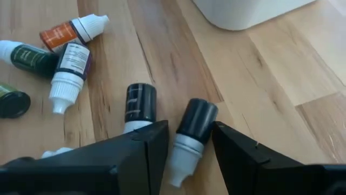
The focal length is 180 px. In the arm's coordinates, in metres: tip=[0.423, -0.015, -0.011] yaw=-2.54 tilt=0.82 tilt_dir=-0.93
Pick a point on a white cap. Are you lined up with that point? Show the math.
White cap: at (185, 155)
Spot straight below the gripper: (193, 127)
Offset right in the image ≈ -0.005 m
Offset up in the image ≈ -0.018 m
Image right, in the arm's axes = (cos(yaw), sin(yaw)) = (cos(-2.54), sin(-2.54)) = (-0.824, -0.566)
Image up, in the arm's axes = (-sin(yaw), cos(yaw)) = (0.566, -0.824)
Move = offset right * image right + offset up * image up = -0.005 * (-0.824, -0.566) + (-0.018) * (0.566, -0.824) = (-0.006, 0.018) m
New position = tip + move = (0.423, -0.015) + (-0.006, 0.018) = (0.417, 0.003) m
Length of the move = sqrt((-0.006)^2 + 0.018^2) = 0.019 m
Lined up (within 0.02 m)? 0.019 < 0.02, so yes
